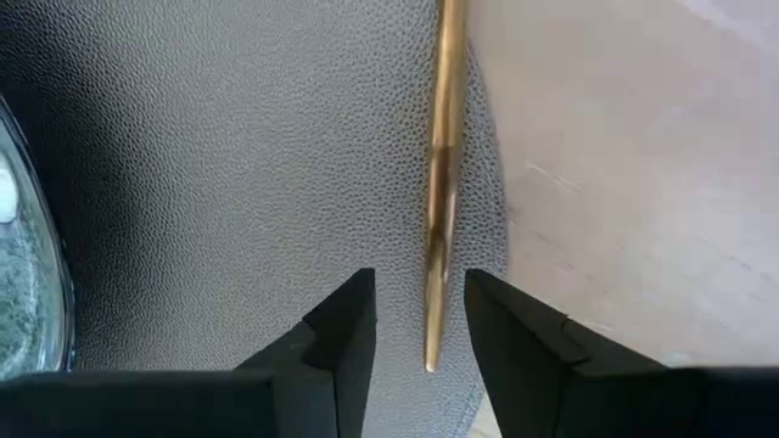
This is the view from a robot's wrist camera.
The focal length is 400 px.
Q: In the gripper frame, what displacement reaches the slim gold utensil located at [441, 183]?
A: right 0.5 cm, up 2.6 cm, forward 1.5 cm
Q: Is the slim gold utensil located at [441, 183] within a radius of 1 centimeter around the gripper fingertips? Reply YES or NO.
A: NO
